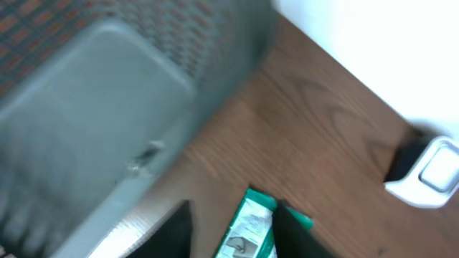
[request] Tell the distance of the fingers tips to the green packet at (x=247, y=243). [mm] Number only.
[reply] 345
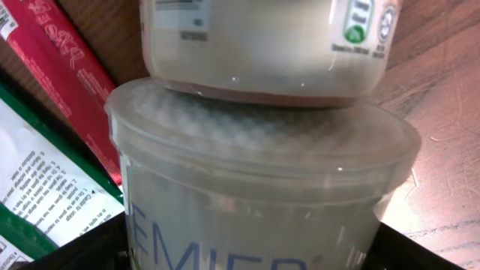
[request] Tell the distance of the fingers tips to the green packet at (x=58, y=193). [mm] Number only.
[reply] 105
